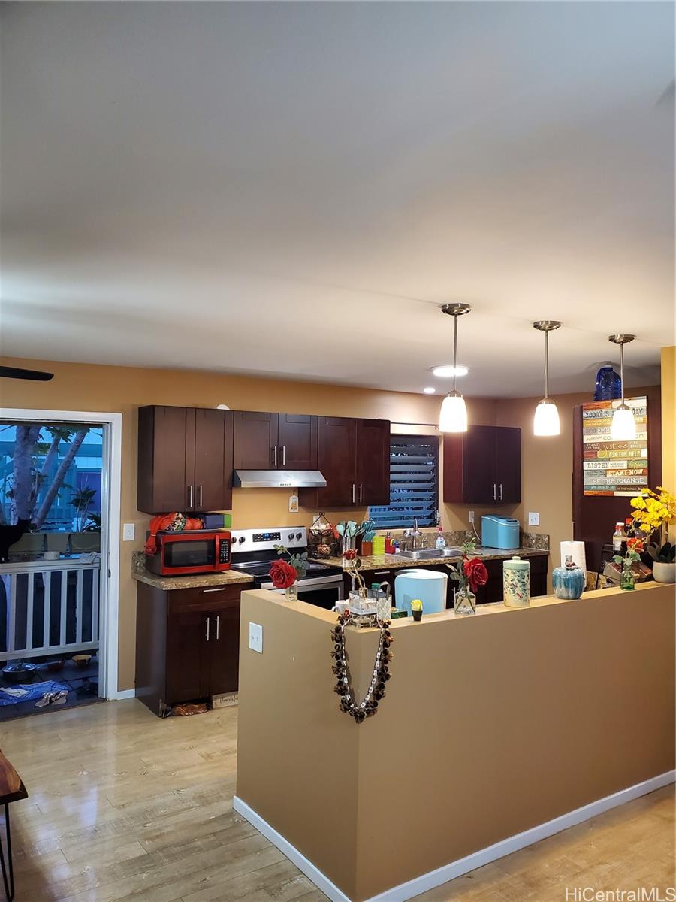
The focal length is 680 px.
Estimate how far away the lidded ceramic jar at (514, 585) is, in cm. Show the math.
Edges: (515, 556), (516, 608)
Real size ~ 23.8 cm
Size in the image = sqrt((516 - 515)**2 + (608 - 556)**2) = 52 px
Depth = focal length * real size / size in the image = 680 * 23.8 / 52 = 311.2 cm
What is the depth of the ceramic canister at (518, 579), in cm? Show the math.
Edges: (515, 556), (516, 608)
Real size ~ 23.9 cm
Size in the image = sqrt((516 - 515)**2 + (608 - 556)**2) = 52 px
Depth = focal length * real size / size in the image = 680 * 23.9 / 52 = 312.5 cm
